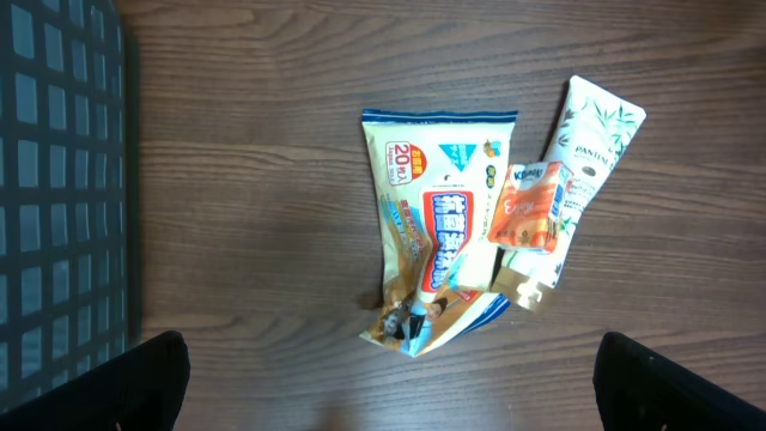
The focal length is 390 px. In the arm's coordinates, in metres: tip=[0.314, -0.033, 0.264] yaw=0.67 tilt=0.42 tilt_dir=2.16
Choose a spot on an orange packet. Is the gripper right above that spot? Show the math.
Orange packet: at (524, 228)
Going straight down, the gripper lands at: (372, 242)
Offset right in the picture ~ 0.128 m
Offset up in the picture ~ 0.017 m
Picture right, in the arm's axes = (cos(yaw), sin(yaw)) = (cos(0.67), sin(0.67)) = (0.784, 0.621)
Picture up, in the arm's axes = (-sin(yaw), cos(yaw)) = (-0.621, 0.784)
Move = offset right * picture right + offset up * picture up = 0.128 * (0.784, 0.621) + 0.017 * (-0.621, 0.784) = (0.090, 0.093) m
Target = tip + move = (0.314, -0.033) + (0.090, 0.093) = (0.404, 0.060) m
Length of the move = sqrt(0.090**2 + 0.093**2) = 0.129 m
Lined up (within 0.02 m)? 0.129 >= 0.02, so no
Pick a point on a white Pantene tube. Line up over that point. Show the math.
White Pantene tube: at (600, 121)
Going straight down, the gripper lands at: (372, 242)
Offset right in the picture ~ 0.200 m
Offset up in the picture ~ 0.111 m
Picture right, in the arm's axes = (cos(yaw), sin(yaw)) = (cos(0.67), sin(0.67)) = (0.784, 0.621)
Picture up, in the arm's axes = (-sin(yaw), cos(yaw)) = (-0.621, 0.784)
Move = offset right * picture right + offset up * picture up = 0.200 * (0.784, 0.621) + 0.111 * (-0.621, 0.784) = (0.088, 0.211) m
Target = tip + move = (0.314, -0.033) + (0.088, 0.211) = (0.402, 0.178) m
Length of the move = sqrt(0.088**2 + 0.211**2) = 0.229 m
Lined up to begin with (within 0.02 m)? 0.229 >= 0.02, so no
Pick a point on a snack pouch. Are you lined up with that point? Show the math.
Snack pouch: at (437, 150)
Going straight down, the gripper lands at: (372, 242)
Offset right in the picture ~ 0.054 m
Offset up in the picture ~ 0.081 m
Picture right, in the arm's axes = (cos(yaw), sin(yaw)) = (cos(0.67), sin(0.67)) = (0.784, 0.621)
Picture up, in the arm's axes = (-sin(yaw), cos(yaw)) = (-0.621, 0.784)
Move = offset right * picture right + offset up * picture up = 0.054 * (0.784, 0.621) + 0.081 * (-0.621, 0.784) = (-0.008, 0.097) m
Target = tip + move = (0.314, -0.033) + (-0.008, 0.097) = (0.306, 0.064) m
Length of the move = sqrt((-0.008)**2 + 0.097**2) = 0.097 m
Lined up (within 0.02 m)? 0.097 >= 0.02, so no
